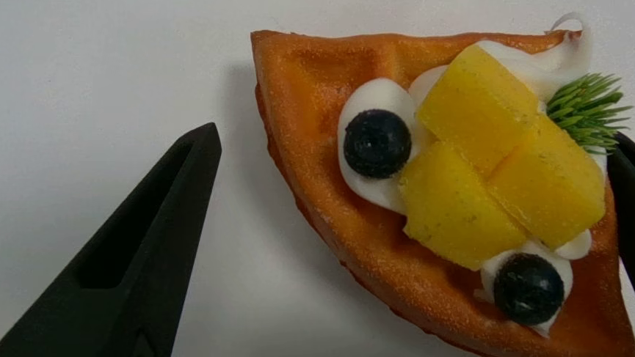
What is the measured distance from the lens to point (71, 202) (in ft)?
0.468

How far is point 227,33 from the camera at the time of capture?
0.478ft

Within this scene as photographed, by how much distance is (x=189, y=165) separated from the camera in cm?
10.1

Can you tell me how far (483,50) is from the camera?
3.57 inches

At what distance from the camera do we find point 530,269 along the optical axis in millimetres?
83

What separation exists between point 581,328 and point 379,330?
0.053 m

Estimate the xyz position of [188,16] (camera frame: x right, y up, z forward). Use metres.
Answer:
(-0.039, 0.050, 0.148)

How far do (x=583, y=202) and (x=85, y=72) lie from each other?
13.9cm

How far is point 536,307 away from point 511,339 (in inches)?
0.48

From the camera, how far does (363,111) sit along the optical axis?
90mm

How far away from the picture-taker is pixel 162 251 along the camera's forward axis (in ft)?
0.285

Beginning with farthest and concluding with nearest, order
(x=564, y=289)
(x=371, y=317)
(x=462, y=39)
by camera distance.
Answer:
(x=371, y=317)
(x=462, y=39)
(x=564, y=289)

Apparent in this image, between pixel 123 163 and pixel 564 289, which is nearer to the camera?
pixel 564 289

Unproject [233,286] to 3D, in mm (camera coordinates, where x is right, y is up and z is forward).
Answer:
(-22, -30, 135)

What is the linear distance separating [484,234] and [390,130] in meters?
0.025

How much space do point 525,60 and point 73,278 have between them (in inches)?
3.72

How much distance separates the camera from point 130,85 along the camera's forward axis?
0.480 ft

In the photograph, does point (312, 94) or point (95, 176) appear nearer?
point (312, 94)

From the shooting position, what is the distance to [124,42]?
0.487 ft

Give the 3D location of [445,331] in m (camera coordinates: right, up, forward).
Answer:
(0.027, -0.033, 0.100)

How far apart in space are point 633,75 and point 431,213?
0.098 meters

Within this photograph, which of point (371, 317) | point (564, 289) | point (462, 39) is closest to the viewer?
point (564, 289)

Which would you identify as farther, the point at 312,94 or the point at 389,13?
the point at 389,13
